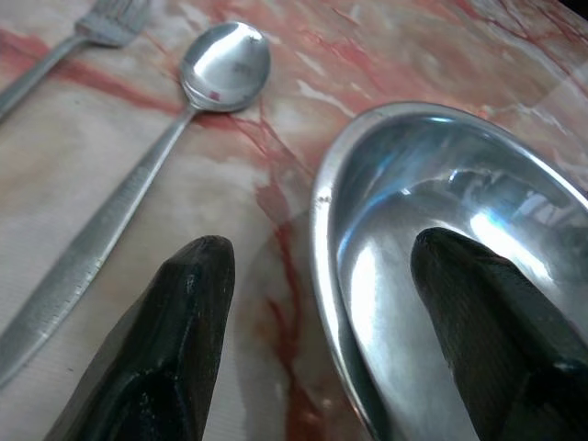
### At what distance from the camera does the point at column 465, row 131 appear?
6.4 in

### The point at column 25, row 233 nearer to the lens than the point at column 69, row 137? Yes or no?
yes

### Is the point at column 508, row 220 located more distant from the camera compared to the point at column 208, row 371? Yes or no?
yes

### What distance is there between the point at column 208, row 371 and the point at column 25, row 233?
3.1 in

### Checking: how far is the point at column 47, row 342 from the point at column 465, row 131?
6.7 in

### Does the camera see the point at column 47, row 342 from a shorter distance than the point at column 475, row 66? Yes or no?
yes

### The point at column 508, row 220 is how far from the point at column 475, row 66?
8.3 in

